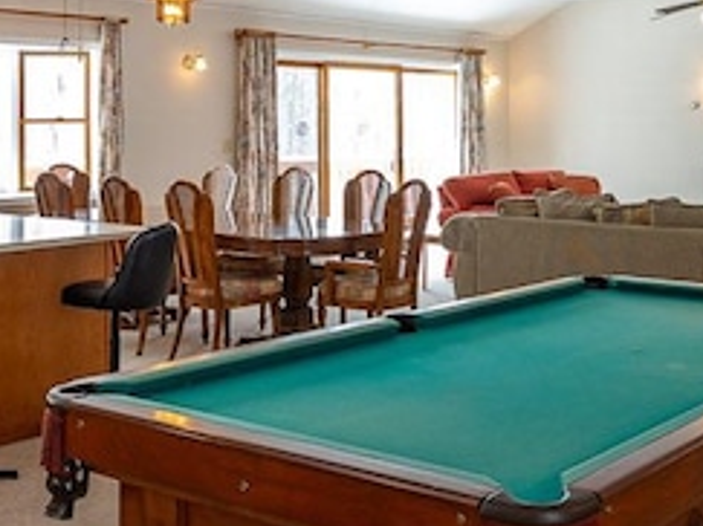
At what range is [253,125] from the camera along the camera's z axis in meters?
12.0

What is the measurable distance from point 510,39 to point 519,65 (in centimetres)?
33

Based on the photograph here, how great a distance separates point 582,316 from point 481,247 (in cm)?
479

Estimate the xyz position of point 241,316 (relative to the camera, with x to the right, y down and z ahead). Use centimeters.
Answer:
(-86, 42, 960)

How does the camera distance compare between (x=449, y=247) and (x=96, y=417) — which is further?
(x=449, y=247)

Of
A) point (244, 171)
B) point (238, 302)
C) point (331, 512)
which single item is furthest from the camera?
point (244, 171)

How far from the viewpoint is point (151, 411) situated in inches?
100

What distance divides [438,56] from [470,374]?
38.6 feet

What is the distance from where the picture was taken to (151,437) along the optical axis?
2485mm

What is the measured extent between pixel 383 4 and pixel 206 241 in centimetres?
639

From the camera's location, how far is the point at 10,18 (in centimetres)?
981

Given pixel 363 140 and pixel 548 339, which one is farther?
pixel 363 140

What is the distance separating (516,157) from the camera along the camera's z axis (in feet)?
52.7

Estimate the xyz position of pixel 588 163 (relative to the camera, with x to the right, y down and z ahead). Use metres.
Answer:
(2.82, -1.17, 15.46)

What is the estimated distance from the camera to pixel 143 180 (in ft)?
36.6

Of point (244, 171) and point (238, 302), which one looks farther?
point (244, 171)

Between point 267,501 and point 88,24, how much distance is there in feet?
28.8

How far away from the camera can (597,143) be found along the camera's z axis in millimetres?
15399

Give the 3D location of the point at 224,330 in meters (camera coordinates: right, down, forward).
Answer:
(-0.81, 0.43, 7.82)

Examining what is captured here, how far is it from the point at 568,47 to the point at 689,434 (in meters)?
13.5

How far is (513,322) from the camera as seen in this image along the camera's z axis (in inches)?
159

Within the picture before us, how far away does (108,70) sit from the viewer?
34.7ft

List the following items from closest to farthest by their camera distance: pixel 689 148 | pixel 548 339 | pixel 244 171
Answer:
pixel 548 339 → pixel 244 171 → pixel 689 148
